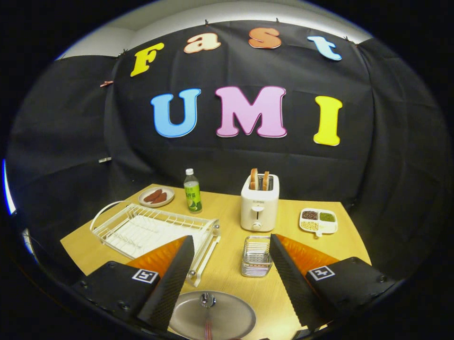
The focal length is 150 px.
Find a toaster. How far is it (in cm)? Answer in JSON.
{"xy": [258, 199], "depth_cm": 44.7}
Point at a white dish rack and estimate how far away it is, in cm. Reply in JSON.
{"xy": [143, 227], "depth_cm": 48.7}
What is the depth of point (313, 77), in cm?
53.8
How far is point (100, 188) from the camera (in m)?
0.774
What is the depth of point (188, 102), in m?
0.693
